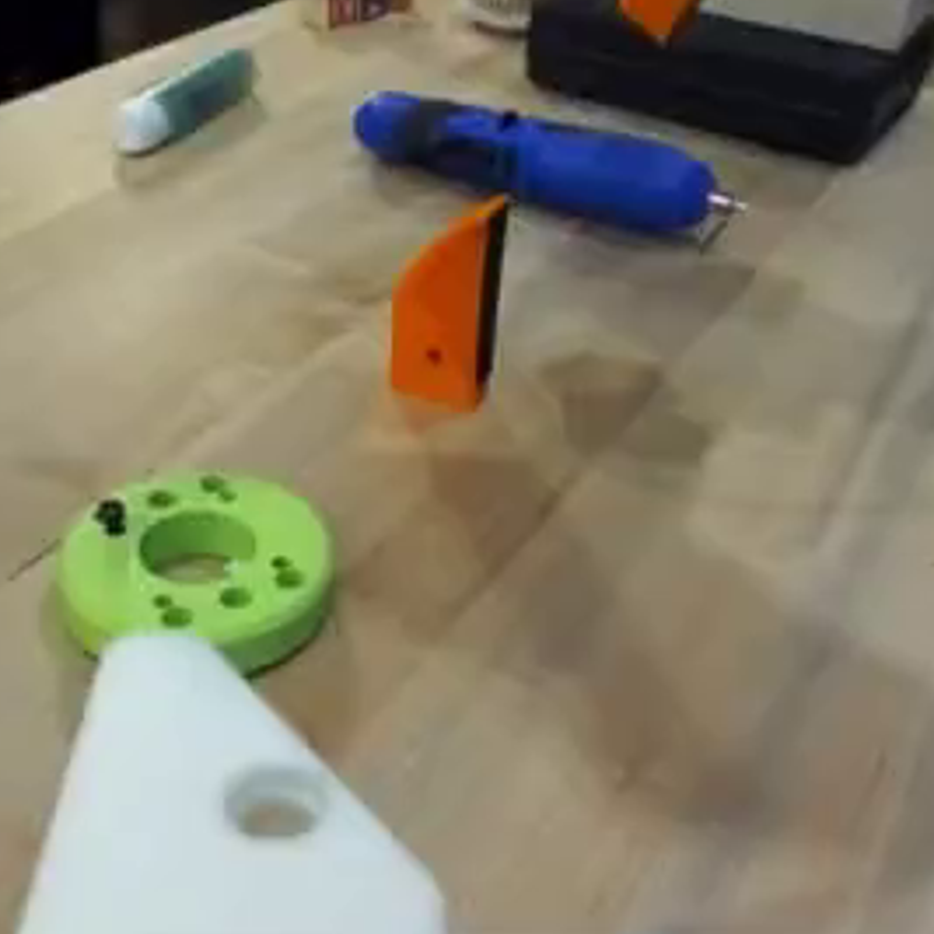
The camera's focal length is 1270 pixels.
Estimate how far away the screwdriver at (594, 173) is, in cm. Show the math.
Actual size ≈ 22.1 cm
Edges: (354, 118), (739, 207)
Size in the image = √((739 - 354)² + (207 - 118)²) = 395 px
Distance from the camera = focal length · actual size / size in the image = 1270 · 22.1 / 395 = 71.1 cm
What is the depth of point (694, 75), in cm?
79.1
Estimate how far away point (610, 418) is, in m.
0.533
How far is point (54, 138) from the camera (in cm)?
73.6
